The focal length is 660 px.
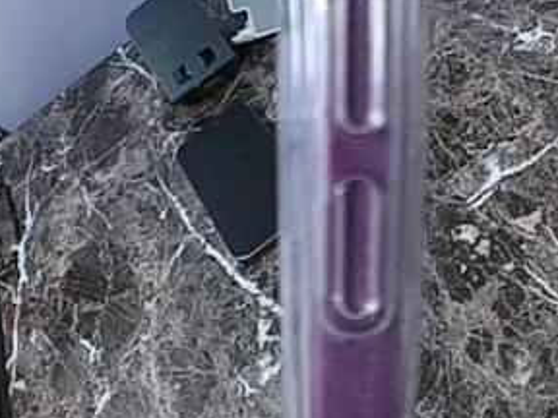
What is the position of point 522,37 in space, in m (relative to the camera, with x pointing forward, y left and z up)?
(0.426, -0.168, 0.117)

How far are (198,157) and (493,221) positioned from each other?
24.2 cm

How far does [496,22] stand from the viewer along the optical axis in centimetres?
44.8

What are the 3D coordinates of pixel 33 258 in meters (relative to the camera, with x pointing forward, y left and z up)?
(0.555, 0.213, -0.047)

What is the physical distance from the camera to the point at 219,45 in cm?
56.2

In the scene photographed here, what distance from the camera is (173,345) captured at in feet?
1.369

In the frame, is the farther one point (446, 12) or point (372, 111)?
point (446, 12)

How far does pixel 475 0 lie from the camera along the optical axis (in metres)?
0.474

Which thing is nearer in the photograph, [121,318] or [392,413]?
[392,413]

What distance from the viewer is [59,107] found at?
28.01 inches

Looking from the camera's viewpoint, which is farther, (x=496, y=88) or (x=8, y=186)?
(x=8, y=186)

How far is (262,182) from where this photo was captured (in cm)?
45.7

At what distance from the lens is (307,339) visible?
5.7cm

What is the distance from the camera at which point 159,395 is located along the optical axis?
0.397 meters

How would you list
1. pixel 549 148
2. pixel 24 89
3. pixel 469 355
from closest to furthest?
pixel 469 355
pixel 549 148
pixel 24 89

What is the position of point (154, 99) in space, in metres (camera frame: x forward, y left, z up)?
(0.616, 0.119, 0.102)

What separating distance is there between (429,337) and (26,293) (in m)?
0.348

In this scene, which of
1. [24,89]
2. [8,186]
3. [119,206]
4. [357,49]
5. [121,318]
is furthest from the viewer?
[24,89]

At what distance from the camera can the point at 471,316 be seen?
32.8 centimetres

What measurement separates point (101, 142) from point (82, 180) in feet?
0.147

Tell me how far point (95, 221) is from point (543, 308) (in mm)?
368

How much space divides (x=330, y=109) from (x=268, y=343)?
342 millimetres

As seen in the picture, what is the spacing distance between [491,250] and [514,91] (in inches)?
4.67
